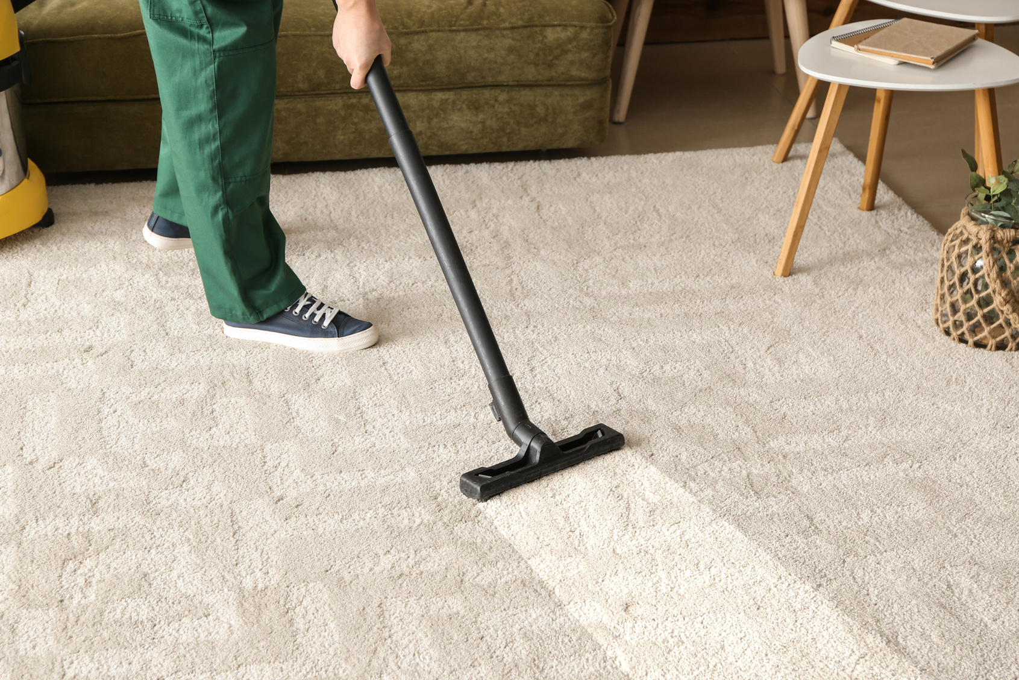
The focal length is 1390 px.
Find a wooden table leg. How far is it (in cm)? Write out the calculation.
Position in the image: (811, 175)
Endpoints: (781, 274), (840, 85)
Apparent span = sqrt((840 - 781)^2 + (274 - 85)^2) = 198 px
True span: about 38.4 cm
Depth = focal length * true span / apparent span = 1390 * 38.4 / 198 = 269.6 cm
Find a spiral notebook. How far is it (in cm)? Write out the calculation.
Position in the image: (859, 38)
Endpoints: (831, 39), (901, 59)
Apparent span = sqrt((901 - 831)^2 + (59 - 39)^2) = 73 px
True span: about 14.1 cm
Depth = focal length * true span / apparent span = 1390 * 14.1 / 73 = 268.5 cm
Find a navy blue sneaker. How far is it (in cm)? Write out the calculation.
Position in the image: (309, 327)
Endpoints: (223, 325), (378, 333)
Apparent span = sqrt((378 - 223)^2 + (333 - 325)^2) = 155 px
True span: about 28.0 cm
Depth = focal length * true span / apparent span = 1390 * 28.0 / 155 = 251.1 cm
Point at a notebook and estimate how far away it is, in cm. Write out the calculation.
Position in the image: (918, 42)
Endpoints: (857, 43), (975, 40)
Apparent span = sqrt((975 - 857)^2 + (43 - 40)^2) = 118 px
True span: about 22.5 cm
Depth = focal length * true span / apparent span = 1390 * 22.5 / 118 = 265.0 cm
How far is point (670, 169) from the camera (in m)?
3.18
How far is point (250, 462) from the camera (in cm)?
224.2
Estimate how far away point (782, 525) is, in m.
2.13
